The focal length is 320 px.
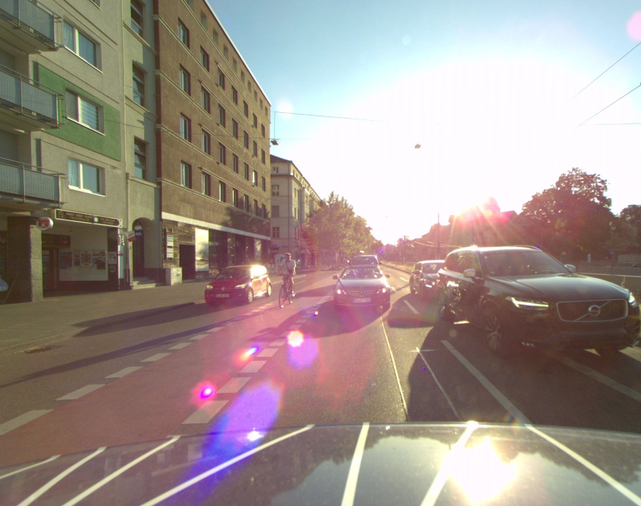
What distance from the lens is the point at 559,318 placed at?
352 centimetres

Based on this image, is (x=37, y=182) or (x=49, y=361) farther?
(x=37, y=182)

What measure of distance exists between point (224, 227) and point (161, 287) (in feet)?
30.6

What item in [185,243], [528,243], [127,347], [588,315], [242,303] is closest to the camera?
[588,315]

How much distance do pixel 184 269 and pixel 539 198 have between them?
2895 inches

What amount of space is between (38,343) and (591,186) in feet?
244

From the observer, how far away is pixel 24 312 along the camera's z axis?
11608mm

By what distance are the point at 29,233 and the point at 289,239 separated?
3964 centimetres

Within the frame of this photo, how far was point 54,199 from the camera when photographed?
1276 centimetres

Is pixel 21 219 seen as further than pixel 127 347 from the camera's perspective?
Yes

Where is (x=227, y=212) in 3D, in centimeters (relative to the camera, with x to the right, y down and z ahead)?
(-752, -334, 2864)

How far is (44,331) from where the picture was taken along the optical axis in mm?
8742

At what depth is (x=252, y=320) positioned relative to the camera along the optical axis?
375 inches

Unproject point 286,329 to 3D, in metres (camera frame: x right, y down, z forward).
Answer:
(-0.75, 1.92, 8.05)

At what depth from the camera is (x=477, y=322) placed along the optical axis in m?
4.85

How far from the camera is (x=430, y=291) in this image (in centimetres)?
1035

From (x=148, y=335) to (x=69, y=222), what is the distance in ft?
28.5

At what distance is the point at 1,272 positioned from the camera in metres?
14.8

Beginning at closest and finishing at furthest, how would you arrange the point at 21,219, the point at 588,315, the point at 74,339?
the point at 588,315
the point at 74,339
the point at 21,219

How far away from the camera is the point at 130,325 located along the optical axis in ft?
32.3

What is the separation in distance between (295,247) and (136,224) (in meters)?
33.7

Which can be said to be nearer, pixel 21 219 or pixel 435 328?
pixel 435 328

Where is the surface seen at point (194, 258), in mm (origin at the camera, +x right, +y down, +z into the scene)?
(-8410, 435, 23489)
